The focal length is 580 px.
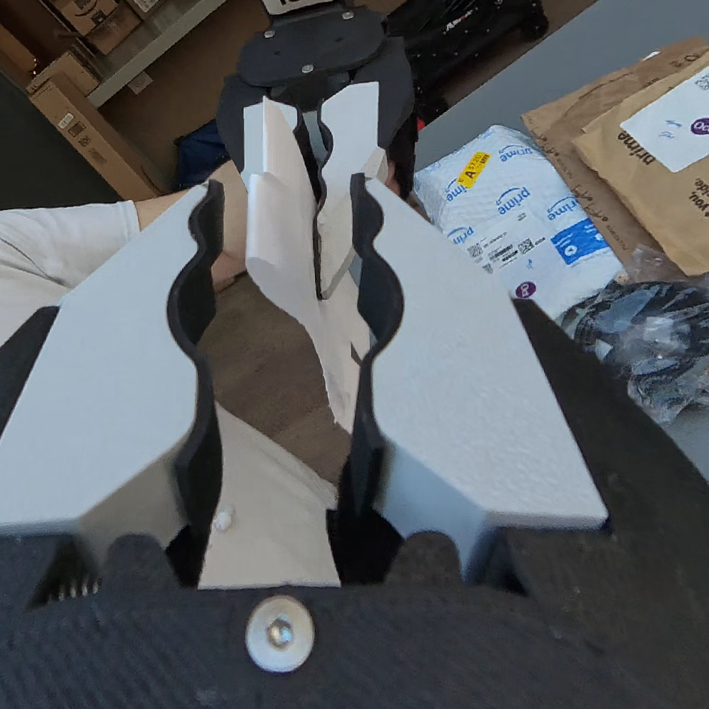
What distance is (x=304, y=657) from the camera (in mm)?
57

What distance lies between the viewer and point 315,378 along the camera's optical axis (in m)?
2.163

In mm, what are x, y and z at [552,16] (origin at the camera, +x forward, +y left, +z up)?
(2541, -925, 1602)

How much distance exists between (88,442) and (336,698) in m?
0.040

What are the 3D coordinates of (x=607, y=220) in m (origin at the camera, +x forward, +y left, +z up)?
(0.685, -0.288, 0.166)

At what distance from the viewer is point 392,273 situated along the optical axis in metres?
0.101

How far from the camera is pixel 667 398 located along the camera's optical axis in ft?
1.822

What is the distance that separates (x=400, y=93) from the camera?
0.226m

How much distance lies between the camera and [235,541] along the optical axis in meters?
0.474

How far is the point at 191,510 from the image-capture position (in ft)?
0.265

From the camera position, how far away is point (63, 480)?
0.068m

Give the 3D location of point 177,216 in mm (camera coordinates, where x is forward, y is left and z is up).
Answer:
(109, 36, 28)

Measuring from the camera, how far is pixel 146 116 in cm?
265.8
